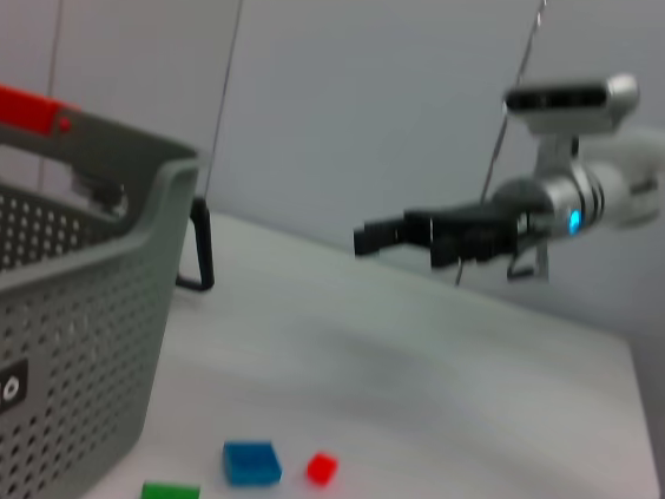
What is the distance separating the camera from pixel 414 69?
3.064ft

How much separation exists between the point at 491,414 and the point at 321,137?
50.0 cm

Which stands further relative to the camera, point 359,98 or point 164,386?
point 359,98

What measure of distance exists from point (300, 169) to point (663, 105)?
465 mm

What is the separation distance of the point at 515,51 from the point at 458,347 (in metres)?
0.391

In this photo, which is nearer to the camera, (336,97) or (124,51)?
(124,51)

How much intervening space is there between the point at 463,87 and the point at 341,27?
0.182 m

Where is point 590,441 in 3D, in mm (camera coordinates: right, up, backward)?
(215, -161, -603)

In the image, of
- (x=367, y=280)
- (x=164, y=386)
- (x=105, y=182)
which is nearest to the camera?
(x=164, y=386)

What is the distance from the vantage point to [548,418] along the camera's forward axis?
63.0cm

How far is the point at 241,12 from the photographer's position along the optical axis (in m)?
0.989

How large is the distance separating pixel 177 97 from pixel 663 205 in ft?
1.987

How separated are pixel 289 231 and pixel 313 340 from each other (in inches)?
14.41

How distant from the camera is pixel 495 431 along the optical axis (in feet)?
1.925

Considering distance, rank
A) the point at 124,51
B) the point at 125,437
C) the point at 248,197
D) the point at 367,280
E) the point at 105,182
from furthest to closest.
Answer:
the point at 248,197 > the point at 367,280 > the point at 124,51 > the point at 105,182 > the point at 125,437

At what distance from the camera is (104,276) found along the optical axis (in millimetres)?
342

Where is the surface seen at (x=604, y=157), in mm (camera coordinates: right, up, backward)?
(221, 75, -586)

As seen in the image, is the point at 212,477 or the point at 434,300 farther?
the point at 434,300

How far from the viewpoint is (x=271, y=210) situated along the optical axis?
1.028 metres

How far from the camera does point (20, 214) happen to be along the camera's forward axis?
49.0cm

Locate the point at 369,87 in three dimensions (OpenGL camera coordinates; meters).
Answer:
(0.049, 0.215, -0.956)

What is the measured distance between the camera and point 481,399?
0.638 metres

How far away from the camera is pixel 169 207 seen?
374mm
